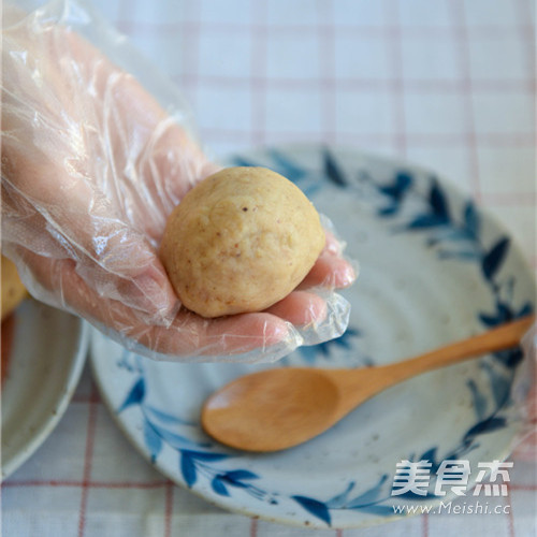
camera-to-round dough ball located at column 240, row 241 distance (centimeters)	35.6
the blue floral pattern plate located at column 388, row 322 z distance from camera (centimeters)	45.0
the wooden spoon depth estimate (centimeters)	41.4
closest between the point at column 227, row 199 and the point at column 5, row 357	point at column 227, row 199
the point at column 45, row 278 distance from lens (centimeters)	38.9
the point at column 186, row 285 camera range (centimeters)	36.7
